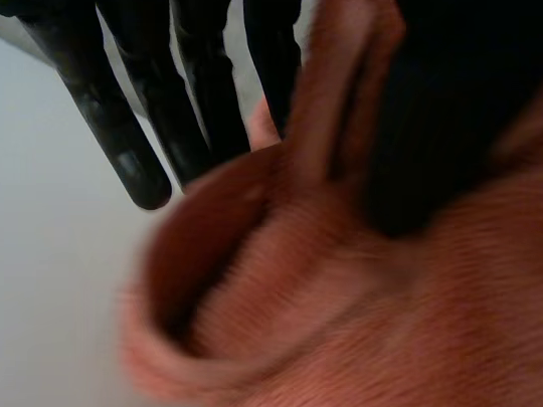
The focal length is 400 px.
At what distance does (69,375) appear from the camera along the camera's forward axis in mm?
288

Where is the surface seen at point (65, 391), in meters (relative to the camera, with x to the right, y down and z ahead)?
(-0.152, 0.139, 0.283)

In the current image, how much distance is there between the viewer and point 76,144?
1.254 feet

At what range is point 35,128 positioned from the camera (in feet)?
1.24

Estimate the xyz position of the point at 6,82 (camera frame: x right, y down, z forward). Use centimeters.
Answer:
(-26.7, -12.2, 39.2)

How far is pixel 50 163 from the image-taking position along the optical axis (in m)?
0.36

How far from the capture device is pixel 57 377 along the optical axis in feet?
0.94

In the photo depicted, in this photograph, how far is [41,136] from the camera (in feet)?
1.23

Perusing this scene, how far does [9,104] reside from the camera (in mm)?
381

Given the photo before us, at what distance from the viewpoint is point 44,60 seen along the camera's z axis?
457 mm

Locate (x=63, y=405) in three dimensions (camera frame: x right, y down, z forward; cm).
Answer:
(-15.1, 14.7, 27.8)

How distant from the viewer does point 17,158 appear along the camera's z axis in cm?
35.6
